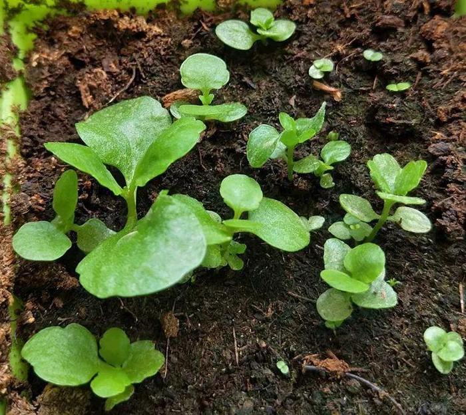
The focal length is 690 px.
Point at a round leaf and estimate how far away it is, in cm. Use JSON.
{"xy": [63, 354], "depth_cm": 11.0}
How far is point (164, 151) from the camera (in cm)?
11.3
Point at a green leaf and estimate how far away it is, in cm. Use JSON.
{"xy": [146, 253], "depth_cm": 10.1}
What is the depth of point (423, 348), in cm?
11.6
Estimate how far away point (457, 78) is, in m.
0.137
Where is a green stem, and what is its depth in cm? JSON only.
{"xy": [380, 220], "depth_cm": 12.2}
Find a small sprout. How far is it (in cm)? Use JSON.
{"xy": [86, 362], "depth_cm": 11.1}
